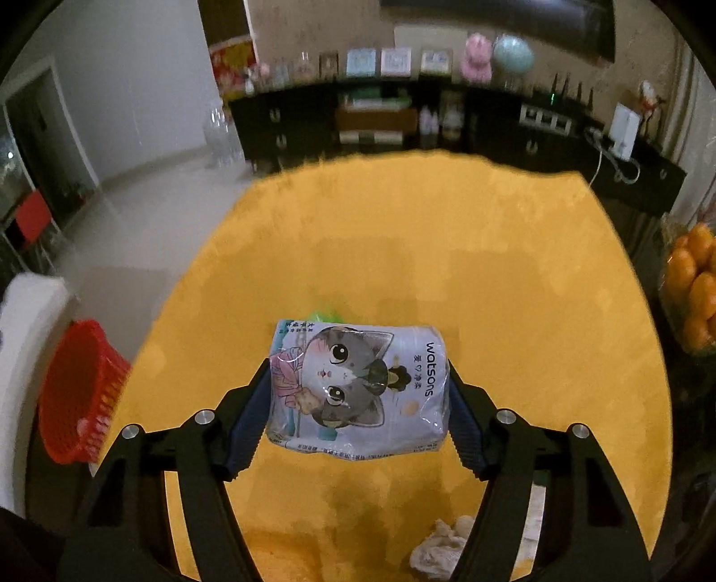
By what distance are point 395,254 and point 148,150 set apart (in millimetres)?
2726

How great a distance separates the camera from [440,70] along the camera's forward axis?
794 millimetres

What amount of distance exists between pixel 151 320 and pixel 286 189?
29.64 inches

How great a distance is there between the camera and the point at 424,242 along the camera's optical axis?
0.28 meters

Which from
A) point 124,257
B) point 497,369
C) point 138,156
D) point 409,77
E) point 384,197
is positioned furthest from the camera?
point 138,156

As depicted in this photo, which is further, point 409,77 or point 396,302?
point 409,77

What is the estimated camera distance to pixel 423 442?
8.6 cm

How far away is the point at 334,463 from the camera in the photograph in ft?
0.51

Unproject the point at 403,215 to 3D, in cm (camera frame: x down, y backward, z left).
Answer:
(-8.7, -30.7, -5.2)

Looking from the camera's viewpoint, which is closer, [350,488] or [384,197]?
[350,488]

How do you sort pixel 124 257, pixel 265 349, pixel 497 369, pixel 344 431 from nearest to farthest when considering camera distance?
pixel 344 431 → pixel 497 369 → pixel 265 349 → pixel 124 257

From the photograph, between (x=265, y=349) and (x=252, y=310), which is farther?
(x=252, y=310)

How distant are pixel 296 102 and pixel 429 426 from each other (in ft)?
4.17

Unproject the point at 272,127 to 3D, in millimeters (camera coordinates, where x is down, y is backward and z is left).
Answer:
(-758, -1078, 395)

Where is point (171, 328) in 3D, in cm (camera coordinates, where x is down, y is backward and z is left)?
(3.7, -23.6, 19.1)

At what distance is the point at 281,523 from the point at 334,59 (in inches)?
53.14

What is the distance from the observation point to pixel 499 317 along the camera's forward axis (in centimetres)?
21.3

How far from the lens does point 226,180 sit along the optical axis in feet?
4.33

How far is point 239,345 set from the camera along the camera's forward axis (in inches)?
8.60

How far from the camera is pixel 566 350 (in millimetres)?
182

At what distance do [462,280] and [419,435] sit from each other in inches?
7.18

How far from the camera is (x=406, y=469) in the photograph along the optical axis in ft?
0.49

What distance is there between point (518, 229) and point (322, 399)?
29.6cm
